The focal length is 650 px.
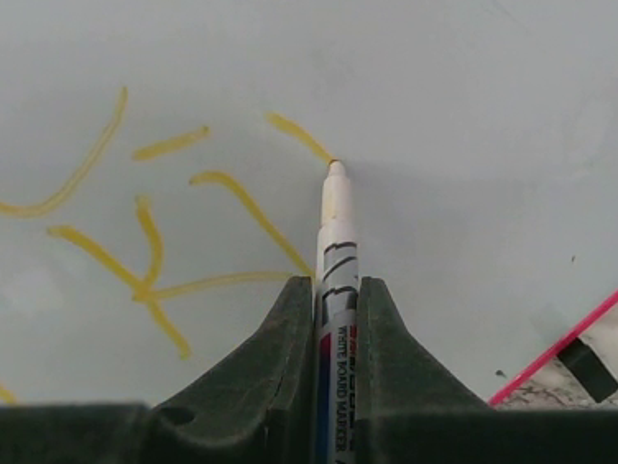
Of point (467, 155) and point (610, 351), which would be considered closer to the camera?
point (467, 155)

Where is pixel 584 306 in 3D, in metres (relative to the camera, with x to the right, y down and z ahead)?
(0.115, 0.031, 0.262)

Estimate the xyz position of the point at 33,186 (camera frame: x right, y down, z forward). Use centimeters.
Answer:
(-6.7, -1.1, 16.4)

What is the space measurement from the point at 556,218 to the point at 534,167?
0.090 feet

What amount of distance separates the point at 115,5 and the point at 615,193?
7.01 inches

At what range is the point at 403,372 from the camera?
0.090 metres

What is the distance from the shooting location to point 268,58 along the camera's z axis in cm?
16.0

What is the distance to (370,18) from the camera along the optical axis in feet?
0.529

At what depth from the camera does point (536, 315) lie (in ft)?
0.834

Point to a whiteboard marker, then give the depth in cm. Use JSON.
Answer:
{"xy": [337, 222], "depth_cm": 16.2}

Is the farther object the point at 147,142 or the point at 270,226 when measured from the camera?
the point at 270,226

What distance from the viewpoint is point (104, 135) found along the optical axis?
161mm

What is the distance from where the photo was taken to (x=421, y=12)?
0.164m

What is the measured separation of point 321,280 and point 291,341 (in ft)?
0.135

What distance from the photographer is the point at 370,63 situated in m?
0.169

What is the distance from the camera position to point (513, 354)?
264 mm

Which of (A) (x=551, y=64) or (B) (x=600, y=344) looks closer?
(A) (x=551, y=64)

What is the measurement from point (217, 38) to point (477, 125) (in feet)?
0.269
